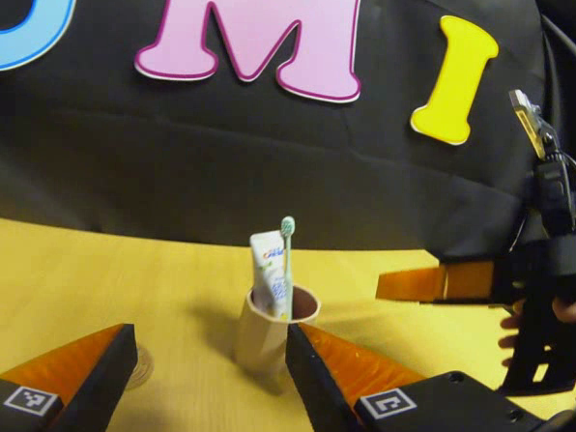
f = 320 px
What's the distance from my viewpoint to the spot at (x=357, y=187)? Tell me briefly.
Its depth is about 57.9 centimeters.
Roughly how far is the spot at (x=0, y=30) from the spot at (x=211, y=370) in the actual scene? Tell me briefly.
Just about 60.9 centimeters.
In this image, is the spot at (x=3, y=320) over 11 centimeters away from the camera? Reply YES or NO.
YES
